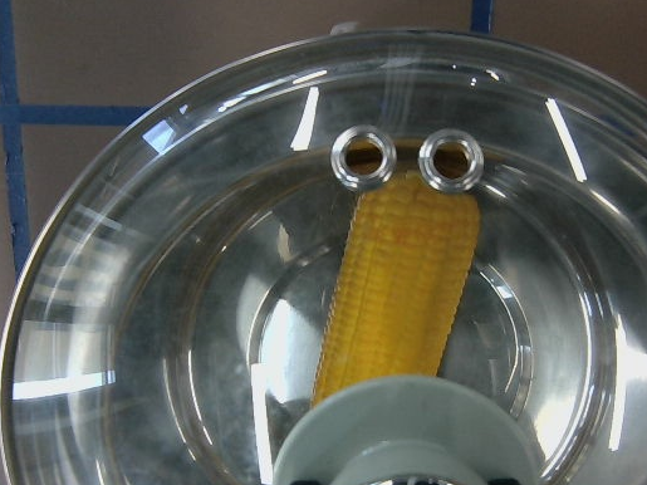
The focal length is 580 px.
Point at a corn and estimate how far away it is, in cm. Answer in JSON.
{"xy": [411, 244], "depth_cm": 21.3}
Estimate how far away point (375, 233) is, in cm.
21.7
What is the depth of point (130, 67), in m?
0.293
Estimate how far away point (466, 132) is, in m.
0.178
